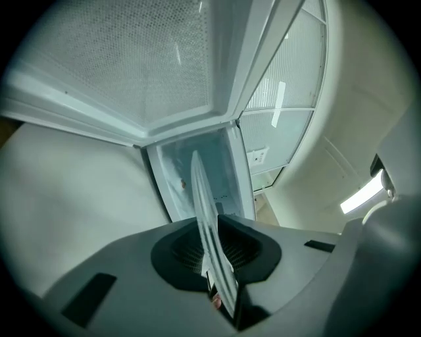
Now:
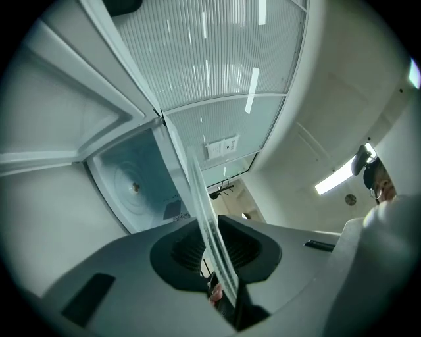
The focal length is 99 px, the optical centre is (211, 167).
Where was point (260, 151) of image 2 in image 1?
[287, 166]
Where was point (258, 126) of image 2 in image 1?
[287, 140]
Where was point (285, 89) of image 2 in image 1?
[313, 103]
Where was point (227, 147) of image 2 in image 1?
[256, 159]
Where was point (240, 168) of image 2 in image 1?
[264, 182]
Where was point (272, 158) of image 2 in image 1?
[298, 173]
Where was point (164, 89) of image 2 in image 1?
hidden
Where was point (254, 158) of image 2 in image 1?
[279, 172]
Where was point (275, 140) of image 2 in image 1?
[302, 155]
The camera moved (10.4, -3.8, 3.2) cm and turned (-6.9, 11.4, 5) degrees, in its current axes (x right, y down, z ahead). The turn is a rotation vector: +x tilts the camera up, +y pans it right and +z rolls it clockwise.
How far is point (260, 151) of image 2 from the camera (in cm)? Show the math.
Match in image 1: (287, 166)
Lens distortion: too large to triangulate
Depth by eye ~ 183.3 cm
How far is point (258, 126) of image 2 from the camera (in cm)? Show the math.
Match in image 1: (287, 140)
Lens distortion: too large to triangulate
Depth by eye ~ 126.5 cm
